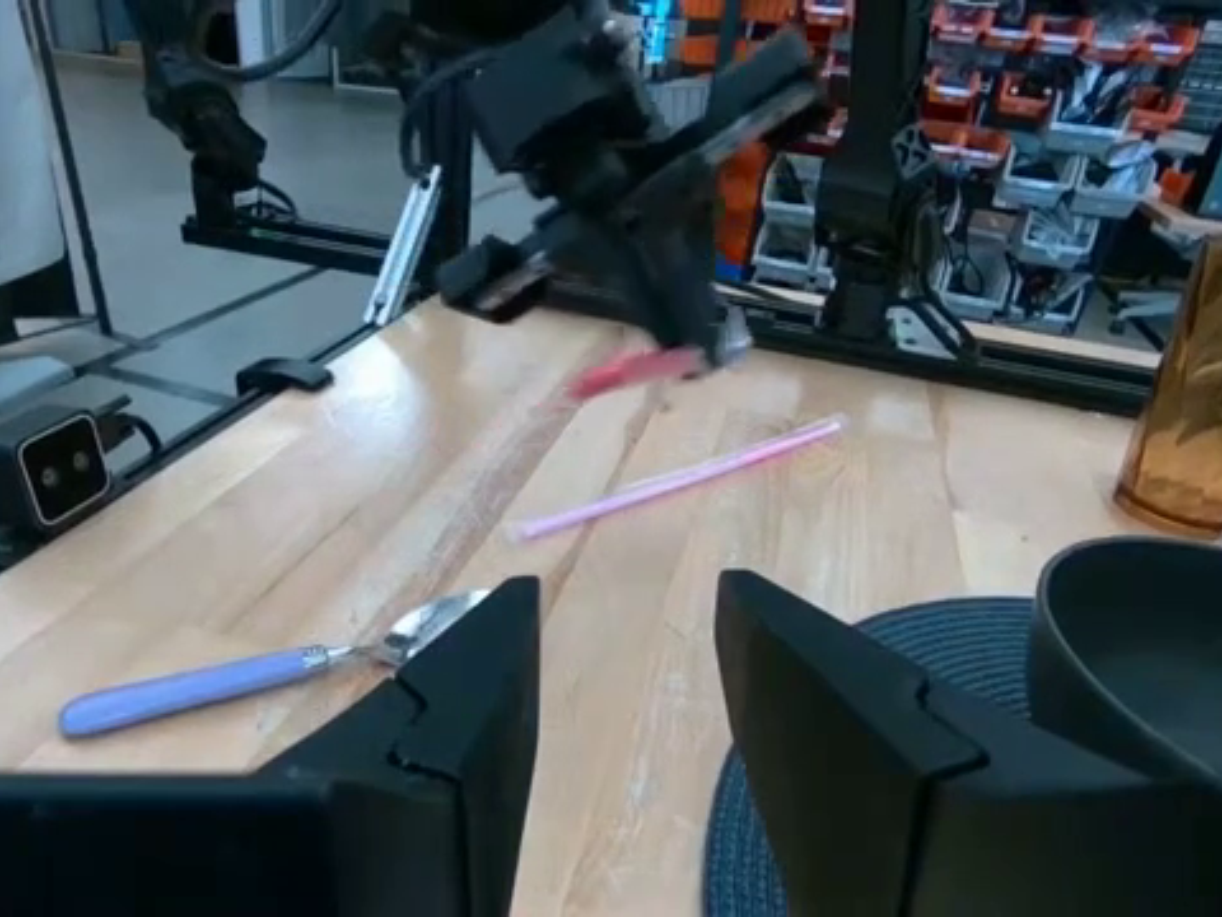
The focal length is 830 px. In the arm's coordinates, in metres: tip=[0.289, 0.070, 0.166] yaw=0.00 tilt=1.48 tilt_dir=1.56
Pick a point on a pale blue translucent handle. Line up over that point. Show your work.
Pale blue translucent handle: pixel (126, 704)
Where the gripper would land: below the picture
Gap right in the picture: about -0.151 m
Gap up in the picture: about 0.138 m
Picture right, in the arm's axes = (cos(yaw), sin(yaw)) = (cos(0.00), sin(0.00)) = (1.000, 0.000)
Picture up, in the arm's axes = (-sin(yaw), cos(yaw)) = (0.000, 1.000)
Move = gap right * picture right + gap up * picture up = -0.151 * (1.000, 0.000) + 0.138 * (0.000, 1.000) = (-0.151, 0.138) m
New position = tip + move = (0.289, 0.070) + (-0.151, 0.138) = (0.138, 0.208) m
Distance to move = sqrt((-0.151)^2 + 0.138^2) = 0.205 m
Lined up to begin with (within 0.02 m)? 0.205 >= 0.02, so no
